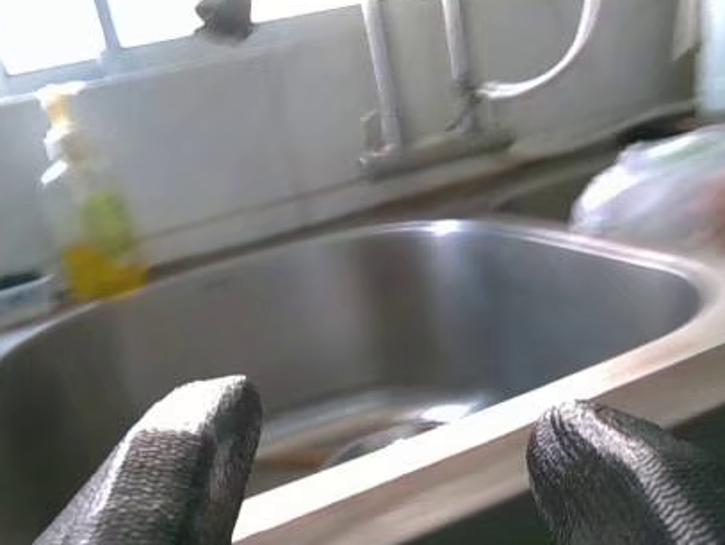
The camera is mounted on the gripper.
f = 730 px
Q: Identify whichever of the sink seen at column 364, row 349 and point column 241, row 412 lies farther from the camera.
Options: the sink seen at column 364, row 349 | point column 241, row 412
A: the sink seen at column 364, row 349
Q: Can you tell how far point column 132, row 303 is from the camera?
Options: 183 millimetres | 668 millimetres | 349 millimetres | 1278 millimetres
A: 668 millimetres
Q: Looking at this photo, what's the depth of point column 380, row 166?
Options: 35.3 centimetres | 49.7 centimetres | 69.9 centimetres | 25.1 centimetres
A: 69.9 centimetres
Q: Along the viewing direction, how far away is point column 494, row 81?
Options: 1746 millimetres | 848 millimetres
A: 848 millimetres
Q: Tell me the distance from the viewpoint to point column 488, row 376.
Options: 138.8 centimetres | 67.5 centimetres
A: 67.5 centimetres
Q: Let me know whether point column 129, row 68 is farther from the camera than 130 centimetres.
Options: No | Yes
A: No
